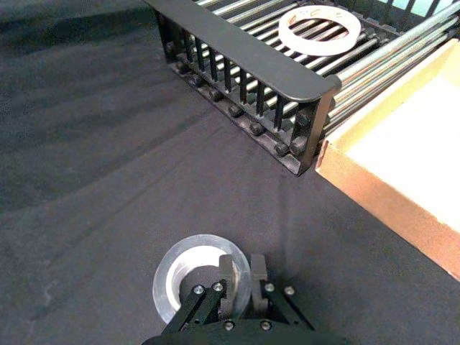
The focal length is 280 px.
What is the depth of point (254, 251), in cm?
20.4
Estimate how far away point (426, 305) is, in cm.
17.7
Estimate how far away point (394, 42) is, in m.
0.212
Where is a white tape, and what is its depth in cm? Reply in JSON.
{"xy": [309, 47], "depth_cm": 31.2}
